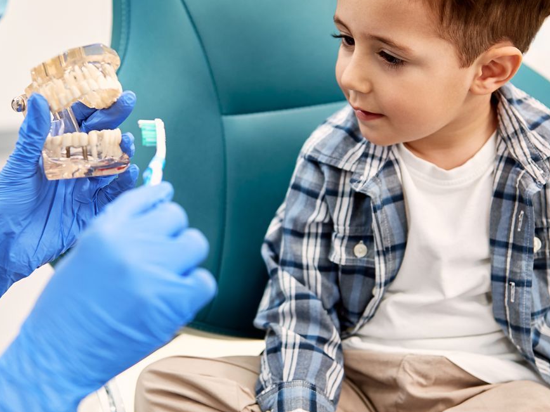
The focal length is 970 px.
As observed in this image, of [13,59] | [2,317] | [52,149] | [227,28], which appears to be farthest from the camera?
[13,59]

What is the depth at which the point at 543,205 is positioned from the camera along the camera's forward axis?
123cm

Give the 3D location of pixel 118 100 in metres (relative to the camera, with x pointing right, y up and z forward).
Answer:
(-0.18, 0.12, 1.10)

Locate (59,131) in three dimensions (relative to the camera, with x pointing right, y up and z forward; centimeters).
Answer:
(-25, 9, 111)

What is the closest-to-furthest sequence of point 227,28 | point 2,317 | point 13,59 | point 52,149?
point 52,149
point 227,28
point 2,317
point 13,59

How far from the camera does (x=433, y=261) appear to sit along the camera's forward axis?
4.02 ft

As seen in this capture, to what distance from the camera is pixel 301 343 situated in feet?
3.88

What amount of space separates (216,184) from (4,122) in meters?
1.84

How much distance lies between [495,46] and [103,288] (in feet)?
2.02

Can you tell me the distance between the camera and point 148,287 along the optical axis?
2.64 ft

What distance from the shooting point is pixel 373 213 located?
3.97ft

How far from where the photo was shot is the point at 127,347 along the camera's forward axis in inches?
32.8

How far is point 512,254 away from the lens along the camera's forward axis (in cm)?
120

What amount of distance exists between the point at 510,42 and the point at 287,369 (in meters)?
0.48

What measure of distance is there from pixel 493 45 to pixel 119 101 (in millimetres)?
455

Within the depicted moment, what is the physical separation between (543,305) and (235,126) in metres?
0.45

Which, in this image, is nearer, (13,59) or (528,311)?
(528,311)

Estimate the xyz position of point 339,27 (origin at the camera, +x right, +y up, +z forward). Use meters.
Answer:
(0.08, 0.22, 1.18)

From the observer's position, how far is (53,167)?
41.6 inches

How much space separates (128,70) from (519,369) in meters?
0.62

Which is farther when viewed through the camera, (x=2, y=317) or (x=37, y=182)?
(x=2, y=317)

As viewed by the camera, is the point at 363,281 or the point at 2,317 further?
the point at 2,317

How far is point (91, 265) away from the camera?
31.8 inches
